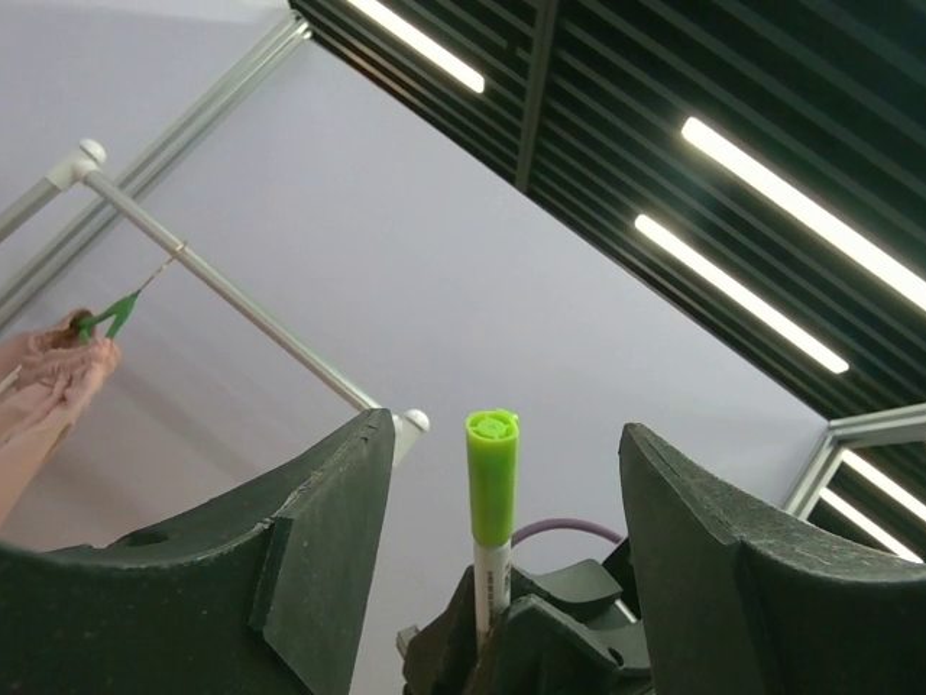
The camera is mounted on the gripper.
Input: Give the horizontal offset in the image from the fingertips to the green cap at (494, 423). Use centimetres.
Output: left: 0.2 centimeters
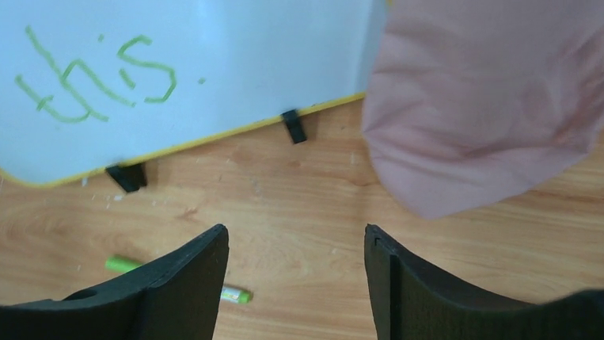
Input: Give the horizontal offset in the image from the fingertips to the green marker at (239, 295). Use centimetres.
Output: left: 5.6 centimeters
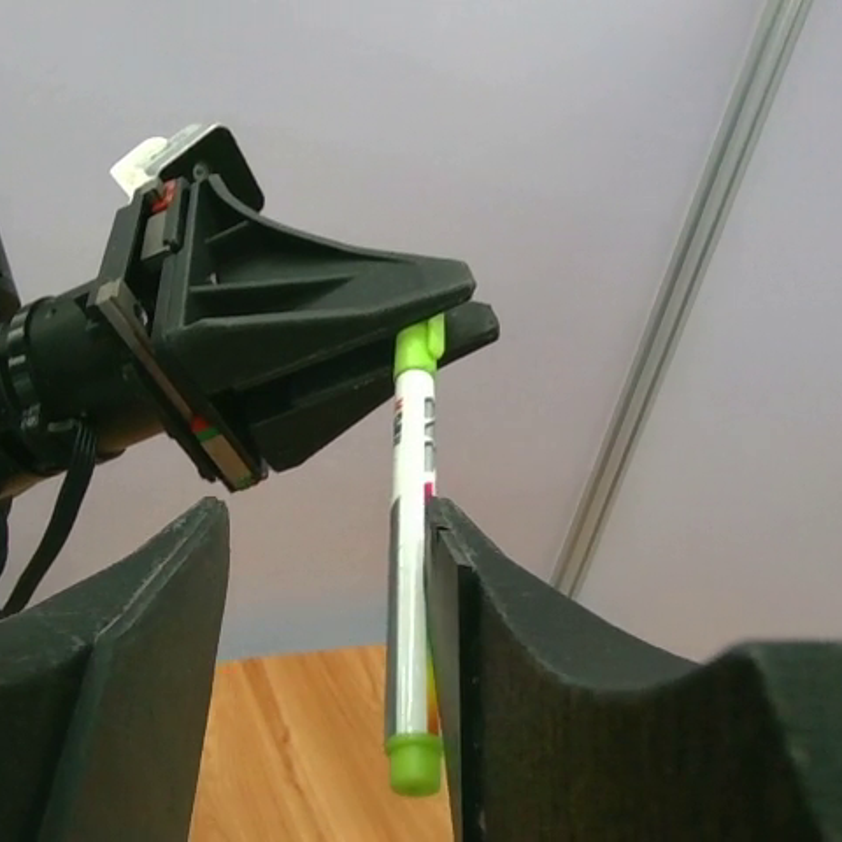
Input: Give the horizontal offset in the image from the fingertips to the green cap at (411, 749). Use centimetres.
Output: right: 1.5 centimeters
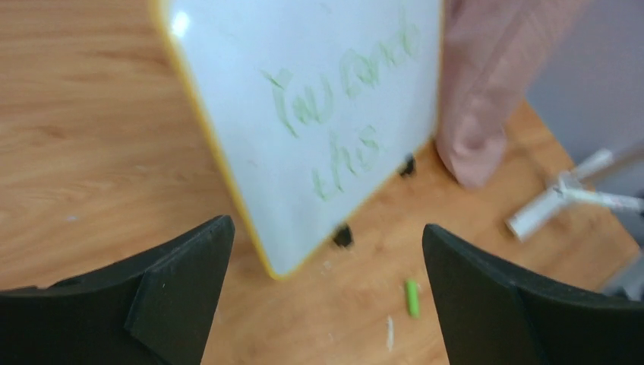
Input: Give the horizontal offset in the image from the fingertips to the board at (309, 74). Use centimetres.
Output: left: 1.8 centimeters
